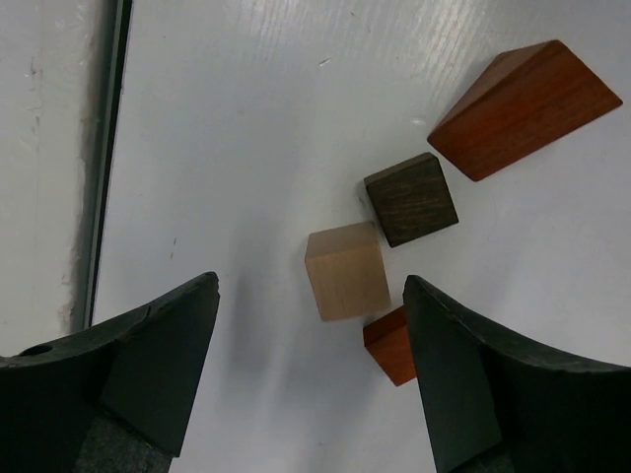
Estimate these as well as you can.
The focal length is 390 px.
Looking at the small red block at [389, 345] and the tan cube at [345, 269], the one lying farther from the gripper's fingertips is the small red block.
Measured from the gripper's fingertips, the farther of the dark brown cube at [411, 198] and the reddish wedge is the reddish wedge.
